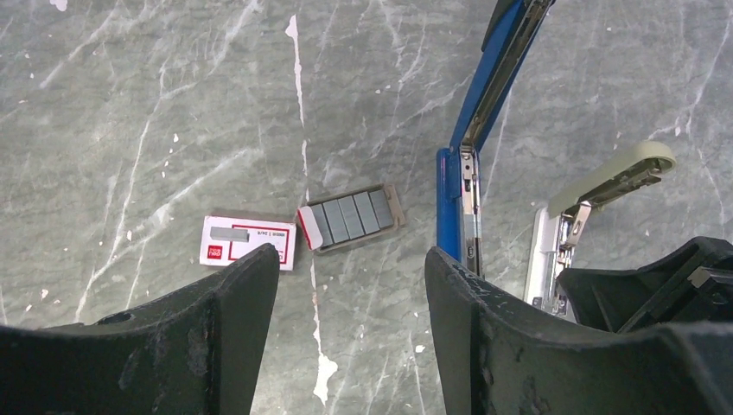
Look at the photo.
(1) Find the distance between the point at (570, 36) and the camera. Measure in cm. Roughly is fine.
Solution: The point at (570, 36) sits about 39 cm away.
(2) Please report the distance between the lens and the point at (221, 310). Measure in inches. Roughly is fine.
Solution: I'd estimate 4 in.
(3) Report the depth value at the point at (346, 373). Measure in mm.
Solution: I'd estimate 302 mm.
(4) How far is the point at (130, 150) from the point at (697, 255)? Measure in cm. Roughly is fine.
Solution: 37 cm
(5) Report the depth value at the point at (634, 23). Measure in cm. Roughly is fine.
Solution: It's 41 cm away.
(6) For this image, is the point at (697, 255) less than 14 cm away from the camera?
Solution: no
